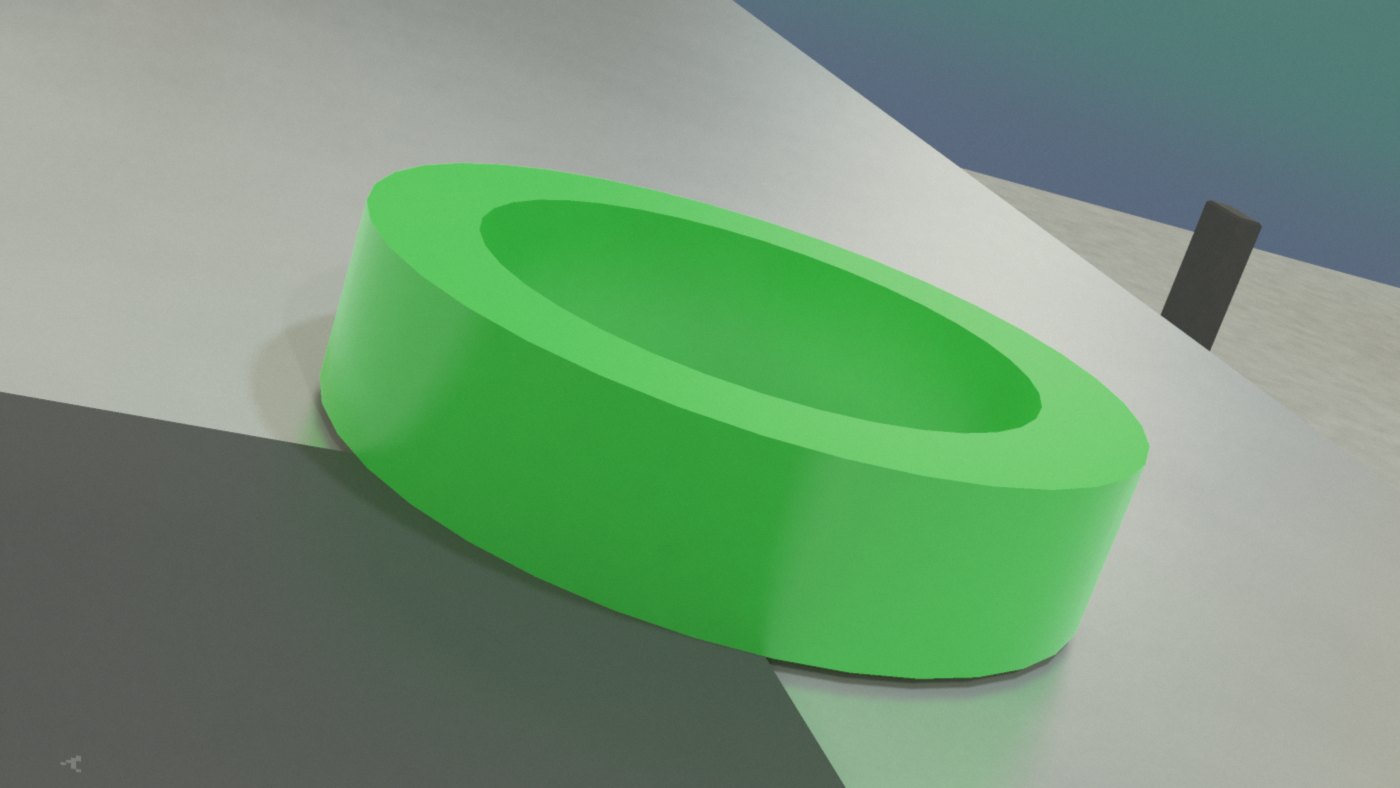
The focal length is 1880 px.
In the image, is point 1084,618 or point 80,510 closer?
point 80,510

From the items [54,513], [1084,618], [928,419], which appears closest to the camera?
[54,513]

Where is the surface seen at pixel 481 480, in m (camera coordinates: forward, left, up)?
(0.204, 0.024, -0.009)

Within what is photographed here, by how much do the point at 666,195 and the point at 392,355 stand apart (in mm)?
85

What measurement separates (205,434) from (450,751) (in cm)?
6.4

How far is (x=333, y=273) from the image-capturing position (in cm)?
28.6

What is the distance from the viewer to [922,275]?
1.371ft

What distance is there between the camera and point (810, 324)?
0.925 ft

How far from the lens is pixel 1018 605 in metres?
0.214

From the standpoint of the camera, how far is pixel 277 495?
0.202m

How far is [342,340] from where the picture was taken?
8.94 inches

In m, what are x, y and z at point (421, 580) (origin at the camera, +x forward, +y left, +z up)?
(0.194, 0.029, -0.019)

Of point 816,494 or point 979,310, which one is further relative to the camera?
point 979,310

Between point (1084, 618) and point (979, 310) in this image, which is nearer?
point (1084, 618)

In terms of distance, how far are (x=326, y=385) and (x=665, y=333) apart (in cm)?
6.7

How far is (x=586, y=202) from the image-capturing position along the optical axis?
268mm

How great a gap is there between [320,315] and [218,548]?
0.084 meters

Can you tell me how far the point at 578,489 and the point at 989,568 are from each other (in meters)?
0.047

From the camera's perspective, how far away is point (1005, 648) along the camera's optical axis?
0.216m

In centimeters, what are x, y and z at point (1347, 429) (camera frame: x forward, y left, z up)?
(335.9, -115.8, -6.3)

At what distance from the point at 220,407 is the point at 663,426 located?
60 mm

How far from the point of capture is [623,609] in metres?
0.201

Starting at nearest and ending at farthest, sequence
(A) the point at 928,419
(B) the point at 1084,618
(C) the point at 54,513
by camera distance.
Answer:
(C) the point at 54,513 → (B) the point at 1084,618 → (A) the point at 928,419
